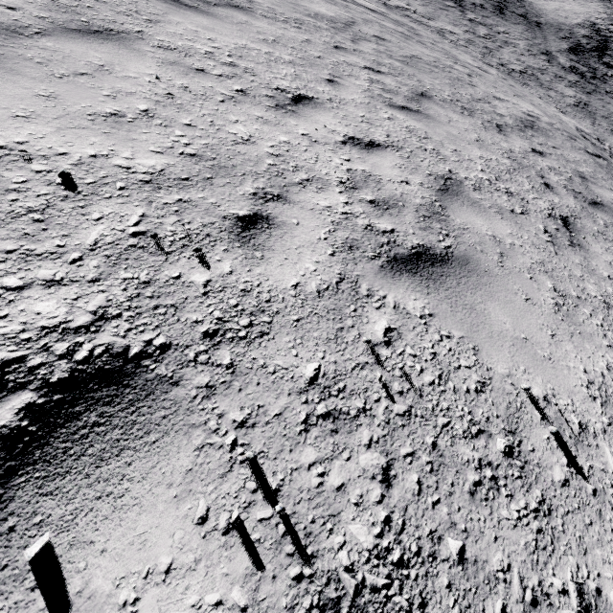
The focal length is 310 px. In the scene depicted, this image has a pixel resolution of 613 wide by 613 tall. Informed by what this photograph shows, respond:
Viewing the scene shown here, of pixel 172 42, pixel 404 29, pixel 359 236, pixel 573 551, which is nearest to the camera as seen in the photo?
pixel 573 551

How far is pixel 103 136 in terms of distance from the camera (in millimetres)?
2104

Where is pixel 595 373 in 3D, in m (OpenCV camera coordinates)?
(2.26, 0.52, 2.40)

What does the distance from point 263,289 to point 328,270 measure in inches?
19.4

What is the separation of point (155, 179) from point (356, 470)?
2041mm

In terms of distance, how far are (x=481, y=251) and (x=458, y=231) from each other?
291 millimetres

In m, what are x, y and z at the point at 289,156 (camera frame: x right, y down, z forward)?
(-0.16, -1.39, 2.85)

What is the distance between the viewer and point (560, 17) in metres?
45.1

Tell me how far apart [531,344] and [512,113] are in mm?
9800

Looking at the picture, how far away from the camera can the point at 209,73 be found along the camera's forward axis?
3449mm

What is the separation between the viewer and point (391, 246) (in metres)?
2.42

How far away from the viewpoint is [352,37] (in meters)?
7.88

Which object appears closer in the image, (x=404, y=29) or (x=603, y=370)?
(x=603, y=370)

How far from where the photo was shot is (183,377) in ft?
4.06

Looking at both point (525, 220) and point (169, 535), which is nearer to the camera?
point (169, 535)

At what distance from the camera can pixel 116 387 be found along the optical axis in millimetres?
1131

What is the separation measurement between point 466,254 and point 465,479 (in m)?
2.04

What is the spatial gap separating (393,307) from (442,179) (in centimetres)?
262

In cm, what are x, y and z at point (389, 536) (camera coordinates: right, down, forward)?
(31, 87, 115)

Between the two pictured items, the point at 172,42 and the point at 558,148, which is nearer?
the point at 172,42

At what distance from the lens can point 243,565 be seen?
96cm

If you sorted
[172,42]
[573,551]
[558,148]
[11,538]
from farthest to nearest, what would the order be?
[558,148]
[172,42]
[573,551]
[11,538]

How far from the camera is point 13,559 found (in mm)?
802
